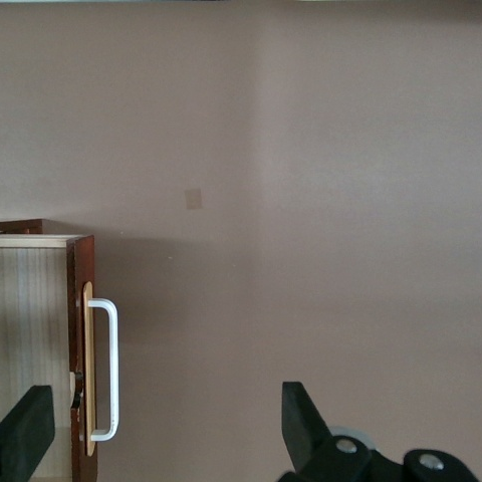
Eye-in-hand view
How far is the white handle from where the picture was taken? The distance between the lens and the white handle is 45.8 cm.
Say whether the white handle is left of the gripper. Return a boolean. true
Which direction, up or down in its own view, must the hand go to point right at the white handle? For the jaws to point directly at the white handle, the camera frame direction is down.
